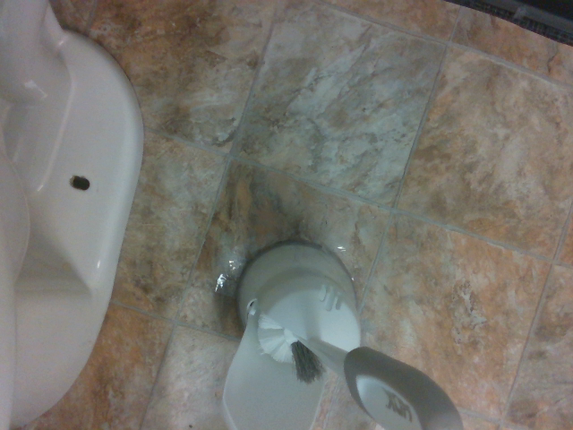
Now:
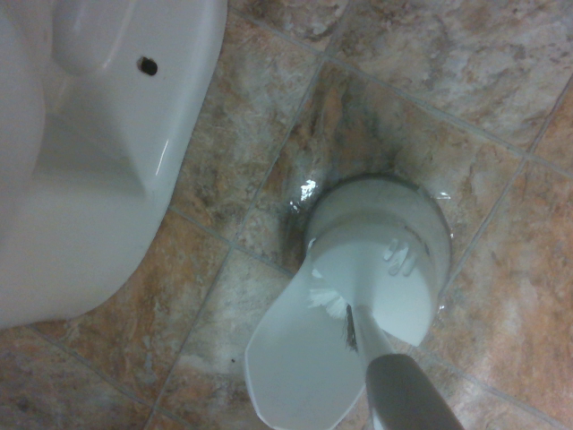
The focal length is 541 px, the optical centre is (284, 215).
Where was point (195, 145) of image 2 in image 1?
[131, 242]
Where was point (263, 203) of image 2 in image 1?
[198, 281]
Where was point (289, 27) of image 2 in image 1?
[198, 137]
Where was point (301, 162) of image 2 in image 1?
[225, 241]
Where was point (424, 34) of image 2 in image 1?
[303, 132]
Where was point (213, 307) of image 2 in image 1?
[165, 382]
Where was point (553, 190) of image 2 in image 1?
[416, 231]
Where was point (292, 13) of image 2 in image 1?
[199, 127]
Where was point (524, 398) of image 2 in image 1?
hidden
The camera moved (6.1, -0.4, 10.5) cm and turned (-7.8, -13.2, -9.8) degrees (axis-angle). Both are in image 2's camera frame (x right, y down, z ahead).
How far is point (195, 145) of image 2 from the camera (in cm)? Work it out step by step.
Same point in image 1: (131, 242)
Lens distortion: small
Without the rotation = (131, 242) rotated by (7.8, 13.2, 9.8) degrees = (263, 153)
Disparity in x = 263 - 195 = 68 px
Pixels from centre = 263 - 284 = -21 px
Depth = (focal length * move right - pixels from centre * move ahead) / disparity = (541 * 6.1 - (-21) * 10.5) / 68 = (3300.1 - (-220.5)) / 68 = 3520.6 / 68 = 51.8 cm
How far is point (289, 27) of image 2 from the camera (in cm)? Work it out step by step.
Same point in image 1: (198, 137)
Lens distortion: small
Without the rotation = (198, 137) rotated by (7.8, 13.2, 9.8) degrees = (344, 58)
Disparity in x = 344 - 289 = 55 px
Pixels from centre = 344 - 284 = 60 px
Depth = (focal length * move right - pixels from centre * move ahead) / disparity = (541 * 6.1 - 60 * 10.5) / 55 = (3300.1 - 630) / 55 = 2670.1 / 55 = 48.5 cm
